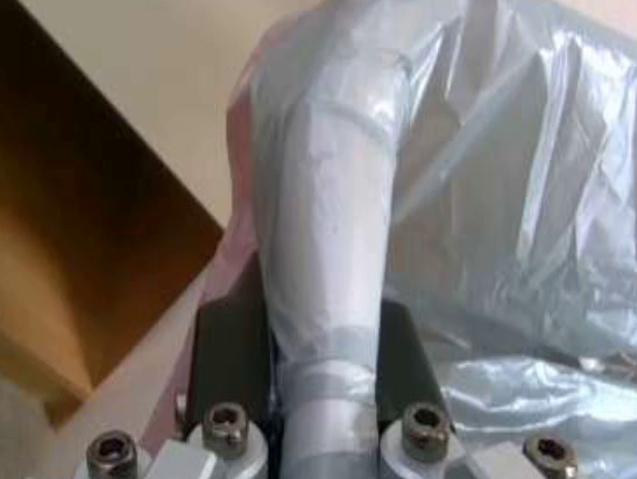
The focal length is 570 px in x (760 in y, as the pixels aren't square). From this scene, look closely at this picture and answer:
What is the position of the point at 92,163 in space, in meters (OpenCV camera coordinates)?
(-0.249, -0.063, 0.602)

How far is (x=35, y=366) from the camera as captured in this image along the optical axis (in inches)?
18.86

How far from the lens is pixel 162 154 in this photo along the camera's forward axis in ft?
1.148

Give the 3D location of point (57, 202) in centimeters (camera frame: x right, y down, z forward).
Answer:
(-25.9, -2.8, 53.7)

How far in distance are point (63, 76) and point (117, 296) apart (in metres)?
0.205

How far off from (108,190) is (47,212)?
94mm

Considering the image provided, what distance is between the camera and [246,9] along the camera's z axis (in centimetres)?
29.4

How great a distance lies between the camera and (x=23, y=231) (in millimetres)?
492

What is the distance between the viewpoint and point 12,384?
499 millimetres

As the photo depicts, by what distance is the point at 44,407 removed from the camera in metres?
0.520

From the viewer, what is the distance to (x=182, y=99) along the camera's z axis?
0.328 meters

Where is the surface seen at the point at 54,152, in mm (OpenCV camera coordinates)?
(-271, -68, 556)

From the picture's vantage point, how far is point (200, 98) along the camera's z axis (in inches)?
12.88

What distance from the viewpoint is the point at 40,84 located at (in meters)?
0.569
